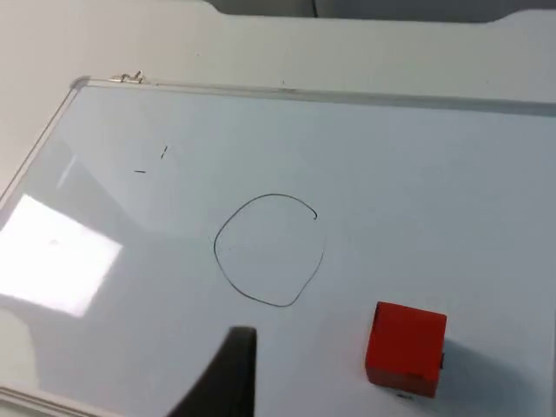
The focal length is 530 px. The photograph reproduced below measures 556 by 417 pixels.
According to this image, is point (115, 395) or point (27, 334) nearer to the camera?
point (115, 395)

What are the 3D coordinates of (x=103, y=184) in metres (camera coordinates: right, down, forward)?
(-0.191, -0.043, 0.586)

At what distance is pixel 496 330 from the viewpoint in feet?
1.347

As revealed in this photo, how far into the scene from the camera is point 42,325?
1.671 ft

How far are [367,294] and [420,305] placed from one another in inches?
1.68

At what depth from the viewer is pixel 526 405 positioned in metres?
0.380

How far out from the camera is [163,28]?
2.373 feet

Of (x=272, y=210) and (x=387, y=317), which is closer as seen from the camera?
(x=387, y=317)

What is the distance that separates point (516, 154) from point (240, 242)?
267 millimetres

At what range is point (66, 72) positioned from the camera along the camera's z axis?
71.7cm

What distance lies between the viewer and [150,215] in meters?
0.548

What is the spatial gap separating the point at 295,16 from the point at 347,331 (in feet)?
1.381

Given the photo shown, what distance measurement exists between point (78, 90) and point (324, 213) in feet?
1.266

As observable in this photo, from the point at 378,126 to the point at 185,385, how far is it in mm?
311

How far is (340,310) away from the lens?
0.446m

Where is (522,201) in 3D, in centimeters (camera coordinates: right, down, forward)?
(21.2, -2.0, 46.2)

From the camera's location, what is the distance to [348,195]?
0.504 metres

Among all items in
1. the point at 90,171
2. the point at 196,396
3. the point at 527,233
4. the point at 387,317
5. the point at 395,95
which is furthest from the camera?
the point at 90,171

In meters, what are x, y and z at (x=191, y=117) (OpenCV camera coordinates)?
(-0.098, -0.122, 0.610)

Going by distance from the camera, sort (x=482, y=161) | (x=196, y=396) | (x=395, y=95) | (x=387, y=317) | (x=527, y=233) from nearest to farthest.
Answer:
1. (x=196, y=396)
2. (x=387, y=317)
3. (x=527, y=233)
4. (x=482, y=161)
5. (x=395, y=95)

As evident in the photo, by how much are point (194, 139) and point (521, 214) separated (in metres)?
0.341

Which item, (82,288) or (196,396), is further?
(82,288)

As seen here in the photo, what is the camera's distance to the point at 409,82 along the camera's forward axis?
0.572 m
